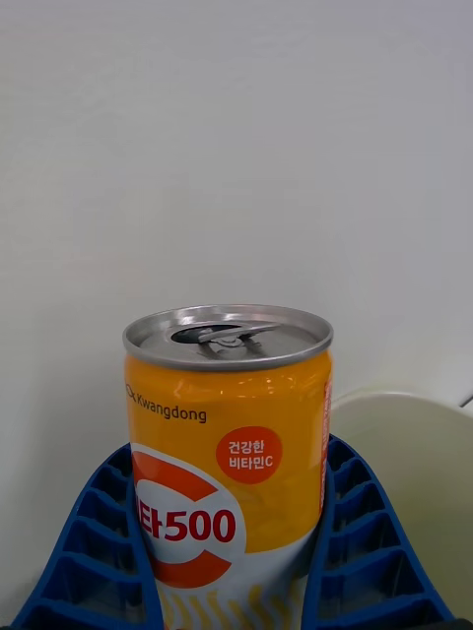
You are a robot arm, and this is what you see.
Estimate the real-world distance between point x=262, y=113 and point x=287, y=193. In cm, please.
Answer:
4.2
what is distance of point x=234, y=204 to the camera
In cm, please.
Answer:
18.6
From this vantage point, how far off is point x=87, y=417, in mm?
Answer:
188
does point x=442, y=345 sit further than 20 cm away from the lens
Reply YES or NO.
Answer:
YES.
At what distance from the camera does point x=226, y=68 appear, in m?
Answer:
0.158
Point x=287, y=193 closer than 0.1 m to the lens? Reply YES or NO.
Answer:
NO.
